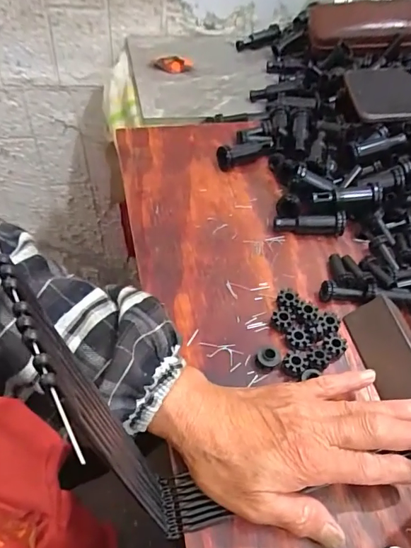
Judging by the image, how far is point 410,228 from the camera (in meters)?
0.434

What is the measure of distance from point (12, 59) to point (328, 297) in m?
0.583

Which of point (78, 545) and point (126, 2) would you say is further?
point (126, 2)

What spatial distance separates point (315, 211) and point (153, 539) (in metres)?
0.827

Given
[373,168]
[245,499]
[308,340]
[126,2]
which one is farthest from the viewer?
[126,2]

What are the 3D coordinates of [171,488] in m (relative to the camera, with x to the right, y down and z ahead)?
(-0.022, 0.142, 0.276)

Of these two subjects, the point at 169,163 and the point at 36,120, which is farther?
the point at 36,120

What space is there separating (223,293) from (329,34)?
38.2 cm

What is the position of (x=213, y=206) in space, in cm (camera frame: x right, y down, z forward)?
(1.0, -6.5, 45.9)

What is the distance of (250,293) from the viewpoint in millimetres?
390

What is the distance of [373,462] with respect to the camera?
10.27 inches

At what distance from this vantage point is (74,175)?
86.1 centimetres

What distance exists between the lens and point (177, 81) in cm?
62.3

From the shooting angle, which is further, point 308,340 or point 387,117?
point 387,117

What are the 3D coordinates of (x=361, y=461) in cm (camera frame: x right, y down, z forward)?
(9.8, 11.8, 25.8)

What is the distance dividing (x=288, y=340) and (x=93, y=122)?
0.579 meters

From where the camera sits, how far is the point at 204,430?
10.28 inches

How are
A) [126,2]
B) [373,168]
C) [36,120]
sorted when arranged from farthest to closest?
[36,120] > [126,2] > [373,168]

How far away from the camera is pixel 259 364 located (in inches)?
13.39

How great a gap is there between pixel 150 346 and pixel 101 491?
0.885 m

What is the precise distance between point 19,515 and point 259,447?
325 mm

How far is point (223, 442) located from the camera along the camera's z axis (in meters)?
0.256

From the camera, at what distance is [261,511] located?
0.241 metres
